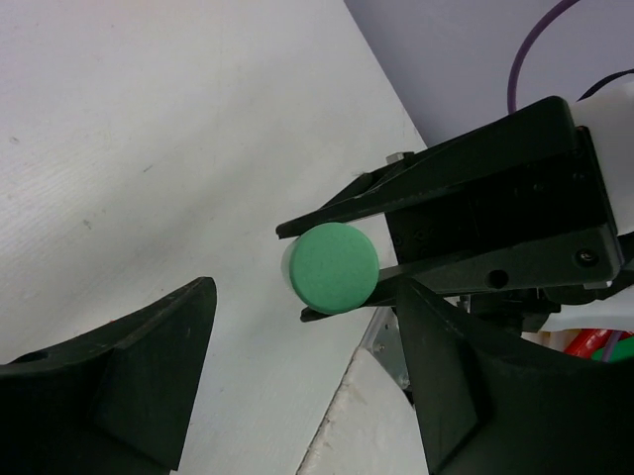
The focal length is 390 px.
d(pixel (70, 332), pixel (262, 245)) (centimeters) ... 16.6
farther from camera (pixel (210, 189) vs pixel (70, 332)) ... pixel (210, 189)
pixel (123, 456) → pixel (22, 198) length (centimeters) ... 22.4
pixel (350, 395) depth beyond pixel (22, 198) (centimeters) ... 15.1
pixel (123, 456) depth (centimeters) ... 8.3
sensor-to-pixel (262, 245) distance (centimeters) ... 36.0
